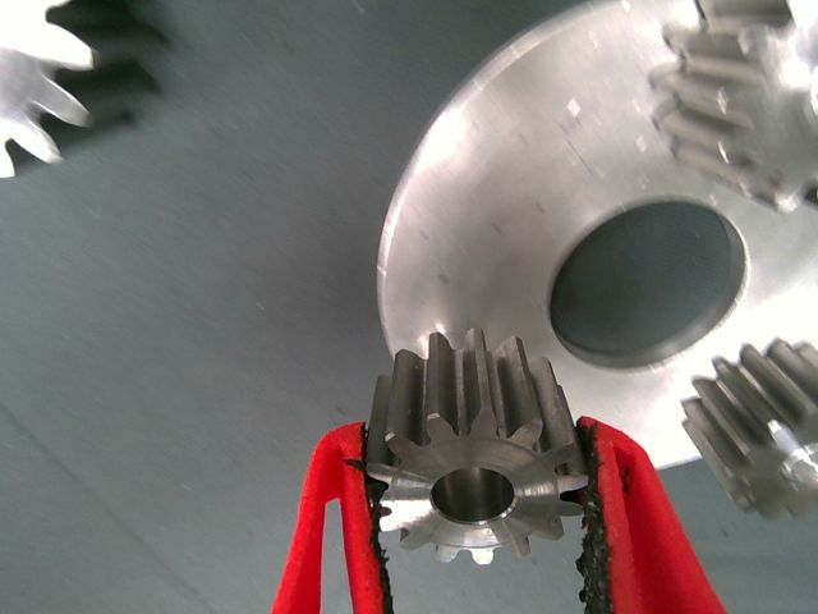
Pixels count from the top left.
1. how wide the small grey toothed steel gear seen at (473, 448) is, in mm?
Something like 36 millimeters.
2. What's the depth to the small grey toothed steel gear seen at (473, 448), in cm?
It's about 8.2 centimeters away.
